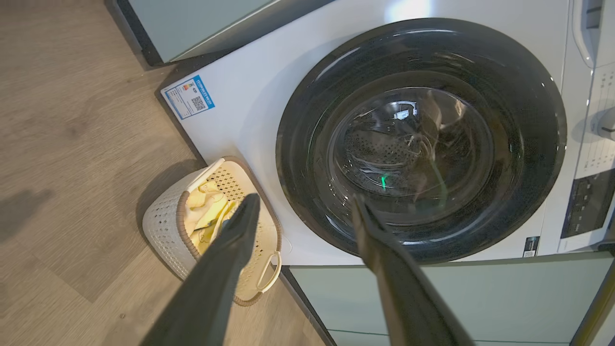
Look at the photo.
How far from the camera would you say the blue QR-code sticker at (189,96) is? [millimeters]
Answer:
Seen from the camera, the blue QR-code sticker at (189,96) lies at a depth of 506 millimeters.
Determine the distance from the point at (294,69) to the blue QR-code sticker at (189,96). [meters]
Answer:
Between the point at (294,69) and the blue QR-code sticker at (189,96), the distance is 0.25 meters.
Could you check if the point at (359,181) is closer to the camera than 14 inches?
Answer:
No
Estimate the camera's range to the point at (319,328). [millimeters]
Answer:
Measured from the camera, the point at (319,328) is 1023 millimeters away.
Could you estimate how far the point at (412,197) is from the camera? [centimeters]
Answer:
The z-distance from the camera to the point at (412,197) is 50 centimeters.
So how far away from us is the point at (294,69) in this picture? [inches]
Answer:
From the viewpoint of this photo, the point at (294,69) is 16 inches away.
